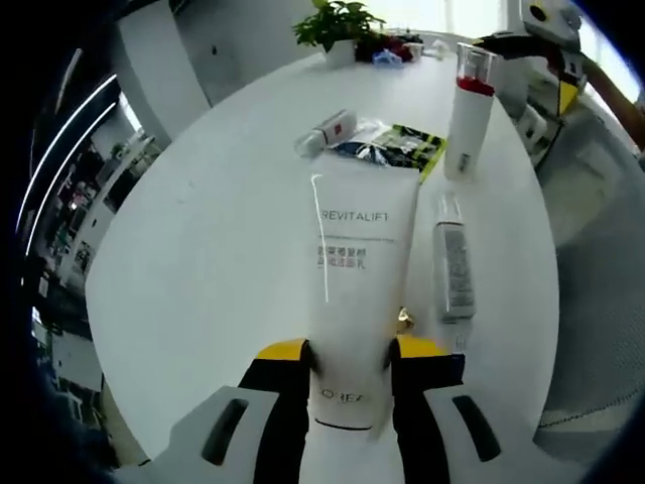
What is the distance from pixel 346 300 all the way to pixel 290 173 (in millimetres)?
240

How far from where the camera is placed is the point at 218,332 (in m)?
0.184

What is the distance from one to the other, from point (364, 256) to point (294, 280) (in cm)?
12.4

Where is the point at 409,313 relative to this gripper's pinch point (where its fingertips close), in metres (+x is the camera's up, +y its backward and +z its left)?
(-0.003, -0.043, -0.058)

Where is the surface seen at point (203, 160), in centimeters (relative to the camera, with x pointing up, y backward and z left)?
(20.5, -38.8, 32.8)

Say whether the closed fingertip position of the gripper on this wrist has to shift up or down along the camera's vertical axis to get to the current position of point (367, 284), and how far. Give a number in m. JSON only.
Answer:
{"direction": "up", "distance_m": 0.034}

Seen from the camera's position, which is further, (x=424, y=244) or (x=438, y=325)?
(x=424, y=244)

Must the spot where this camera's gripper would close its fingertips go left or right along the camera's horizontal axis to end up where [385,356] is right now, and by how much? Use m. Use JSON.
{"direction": "right", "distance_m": 0.024}

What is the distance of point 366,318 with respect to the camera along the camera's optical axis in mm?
97

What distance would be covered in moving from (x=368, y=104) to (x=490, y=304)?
42.4cm

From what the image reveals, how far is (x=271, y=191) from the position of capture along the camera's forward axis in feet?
0.895

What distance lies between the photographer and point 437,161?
0.252m

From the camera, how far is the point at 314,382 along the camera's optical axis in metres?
0.103

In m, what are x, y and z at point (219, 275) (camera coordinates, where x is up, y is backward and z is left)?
(-0.032, -0.219, 0.146)

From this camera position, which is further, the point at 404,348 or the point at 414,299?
the point at 414,299

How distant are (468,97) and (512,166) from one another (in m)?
0.170

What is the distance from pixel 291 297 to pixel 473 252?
18.1 cm

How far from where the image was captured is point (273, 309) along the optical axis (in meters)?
0.189

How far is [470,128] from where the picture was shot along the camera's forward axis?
165 millimetres

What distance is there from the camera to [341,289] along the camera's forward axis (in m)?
0.098

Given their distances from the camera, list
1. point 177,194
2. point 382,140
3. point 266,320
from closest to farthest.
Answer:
point 266,320
point 382,140
point 177,194

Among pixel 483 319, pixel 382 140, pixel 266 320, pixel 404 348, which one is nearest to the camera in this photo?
pixel 404 348

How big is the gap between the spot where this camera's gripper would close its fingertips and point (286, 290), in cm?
9.0

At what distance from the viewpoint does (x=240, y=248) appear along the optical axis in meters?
0.232

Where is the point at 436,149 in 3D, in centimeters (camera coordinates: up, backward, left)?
(14.1, -26.2, -13.3)

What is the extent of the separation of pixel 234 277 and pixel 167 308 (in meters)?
0.126

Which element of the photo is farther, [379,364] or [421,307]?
[421,307]
